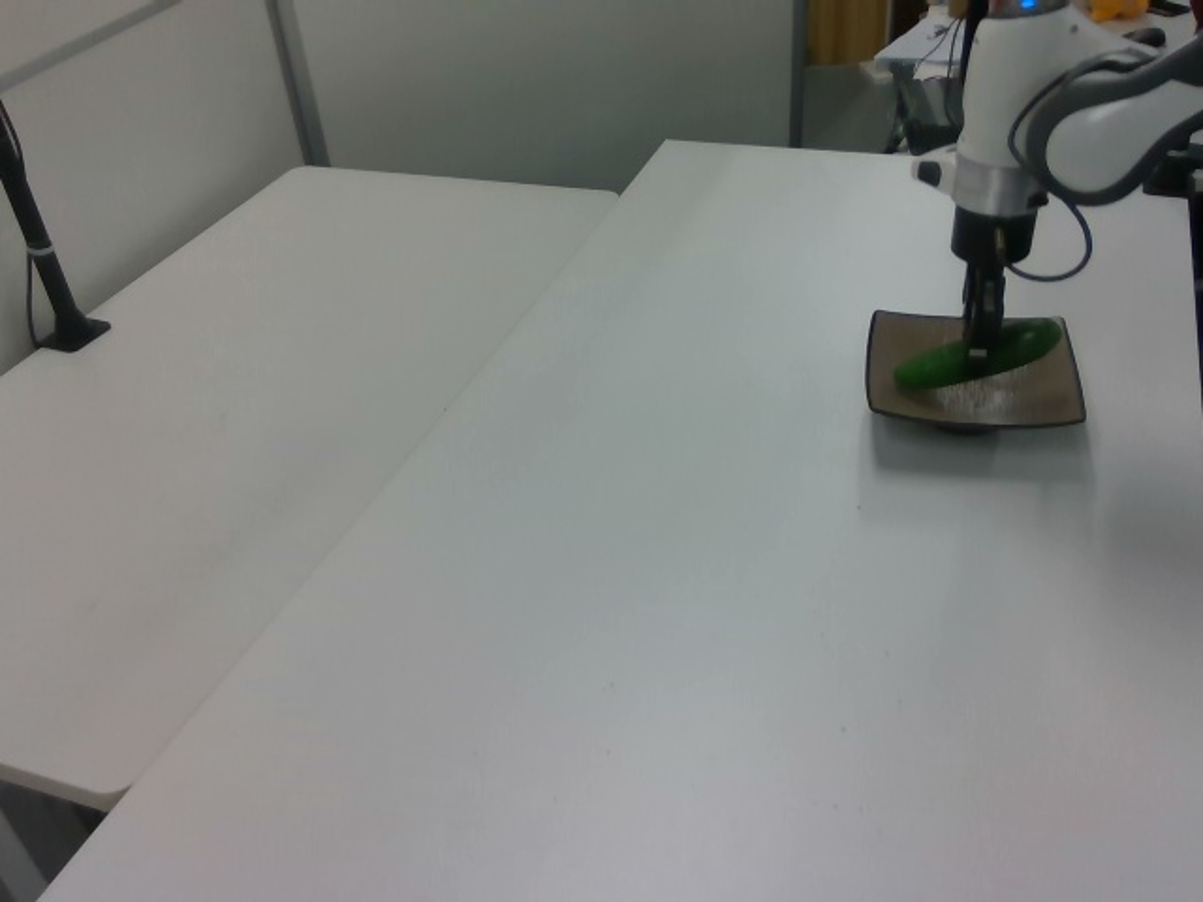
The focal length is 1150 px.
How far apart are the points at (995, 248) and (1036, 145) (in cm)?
15.9
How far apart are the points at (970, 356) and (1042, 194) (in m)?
0.18
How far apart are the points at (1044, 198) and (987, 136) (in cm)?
8.0
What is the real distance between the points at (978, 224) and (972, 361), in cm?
15.1
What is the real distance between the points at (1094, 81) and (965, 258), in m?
0.22
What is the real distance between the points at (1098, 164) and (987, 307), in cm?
20.9
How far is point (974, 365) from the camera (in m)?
1.17
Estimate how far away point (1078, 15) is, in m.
0.97
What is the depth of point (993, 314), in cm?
109.8
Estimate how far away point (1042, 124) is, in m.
0.93
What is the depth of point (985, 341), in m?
1.13
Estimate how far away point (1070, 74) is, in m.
0.99
